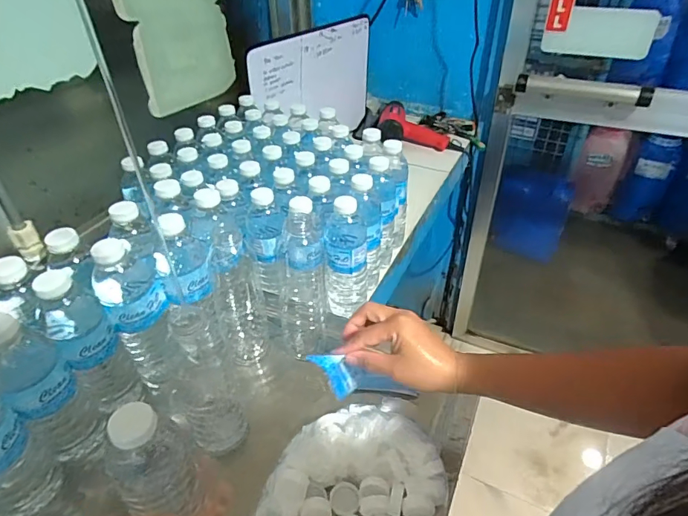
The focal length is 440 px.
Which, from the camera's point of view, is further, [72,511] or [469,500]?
[469,500]

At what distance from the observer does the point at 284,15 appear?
114.2 cm

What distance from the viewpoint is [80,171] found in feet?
2.331

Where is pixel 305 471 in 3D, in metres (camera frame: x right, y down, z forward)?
(-0.039, 0.218, 0.453)

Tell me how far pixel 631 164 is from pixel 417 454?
1.999 metres

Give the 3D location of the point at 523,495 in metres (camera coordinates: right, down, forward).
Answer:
(0.531, 0.703, 1.312)

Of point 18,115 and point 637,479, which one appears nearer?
point 637,479

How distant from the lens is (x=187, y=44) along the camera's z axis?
82.2cm

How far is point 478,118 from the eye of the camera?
1342 millimetres

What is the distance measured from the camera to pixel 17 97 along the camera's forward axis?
59.8 cm

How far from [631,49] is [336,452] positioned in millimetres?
1115

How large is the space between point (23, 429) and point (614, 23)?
1.281 metres

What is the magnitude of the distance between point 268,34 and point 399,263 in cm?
72.4

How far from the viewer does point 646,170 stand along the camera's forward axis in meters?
1.947

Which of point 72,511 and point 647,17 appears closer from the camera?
point 72,511

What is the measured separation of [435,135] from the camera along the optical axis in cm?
118.2

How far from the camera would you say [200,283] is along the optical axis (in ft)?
1.780

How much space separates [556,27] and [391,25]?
41.9 cm

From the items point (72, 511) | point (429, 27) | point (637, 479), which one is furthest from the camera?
point (429, 27)

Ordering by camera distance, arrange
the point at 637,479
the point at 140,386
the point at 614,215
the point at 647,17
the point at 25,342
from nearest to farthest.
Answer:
the point at 637,479 < the point at 25,342 < the point at 140,386 < the point at 647,17 < the point at 614,215

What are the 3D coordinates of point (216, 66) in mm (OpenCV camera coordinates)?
(-257, -387, 899)

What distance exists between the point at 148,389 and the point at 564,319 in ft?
6.984

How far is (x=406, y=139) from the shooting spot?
118.8 cm
